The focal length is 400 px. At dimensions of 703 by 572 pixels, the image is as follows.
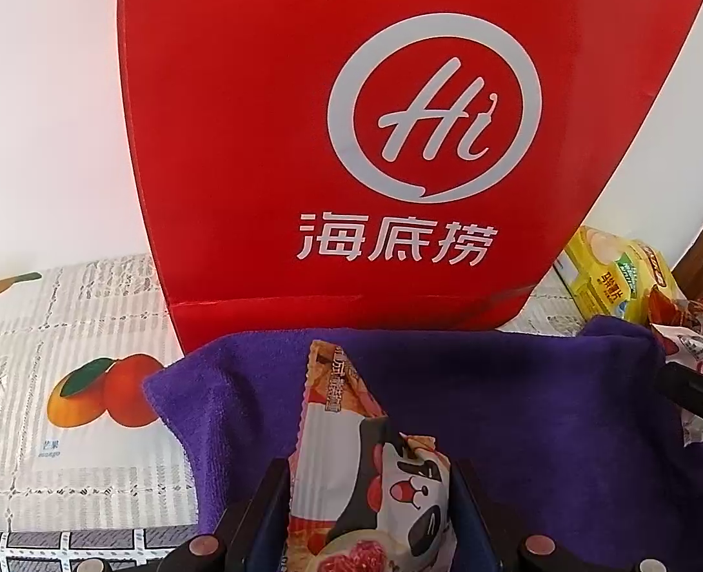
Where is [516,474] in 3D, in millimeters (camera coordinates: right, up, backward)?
(94, -103, -191)

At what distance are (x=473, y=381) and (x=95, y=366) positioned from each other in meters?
0.231

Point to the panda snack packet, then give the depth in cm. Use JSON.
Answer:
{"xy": [370, 500], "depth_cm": 7.9}

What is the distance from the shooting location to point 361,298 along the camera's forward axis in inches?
8.15

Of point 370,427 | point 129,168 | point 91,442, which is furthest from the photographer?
point 129,168

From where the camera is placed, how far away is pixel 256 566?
63 millimetres

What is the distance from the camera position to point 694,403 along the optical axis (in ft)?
0.399

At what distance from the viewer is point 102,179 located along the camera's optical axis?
229mm

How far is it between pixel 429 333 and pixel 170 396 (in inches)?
5.45

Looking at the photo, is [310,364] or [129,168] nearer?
[310,364]

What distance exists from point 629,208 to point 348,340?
15.14 inches

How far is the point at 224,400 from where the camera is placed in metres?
0.166

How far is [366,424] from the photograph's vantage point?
0.095 m

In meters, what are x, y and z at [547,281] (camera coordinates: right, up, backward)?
(0.181, 0.010, -0.340)

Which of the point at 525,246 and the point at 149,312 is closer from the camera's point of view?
the point at 525,246

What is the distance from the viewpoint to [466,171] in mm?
156

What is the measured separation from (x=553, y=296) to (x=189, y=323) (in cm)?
29.6

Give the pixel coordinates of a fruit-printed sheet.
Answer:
(22,385)

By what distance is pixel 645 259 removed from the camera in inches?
12.27
